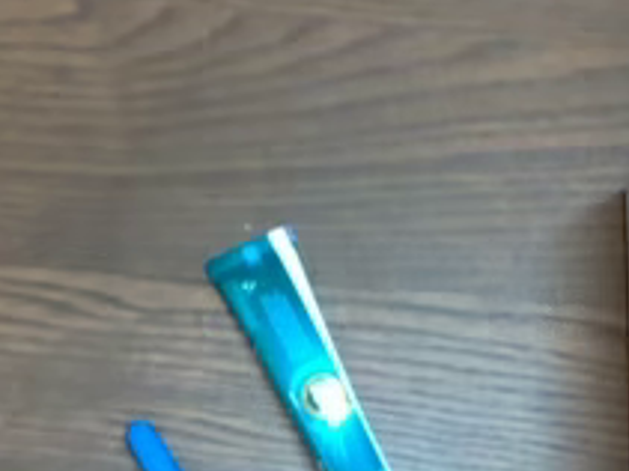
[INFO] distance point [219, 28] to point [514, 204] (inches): 5.5
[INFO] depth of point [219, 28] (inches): 15.9
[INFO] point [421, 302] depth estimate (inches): 14.3
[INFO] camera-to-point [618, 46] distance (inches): 16.5
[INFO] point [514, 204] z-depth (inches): 15.1
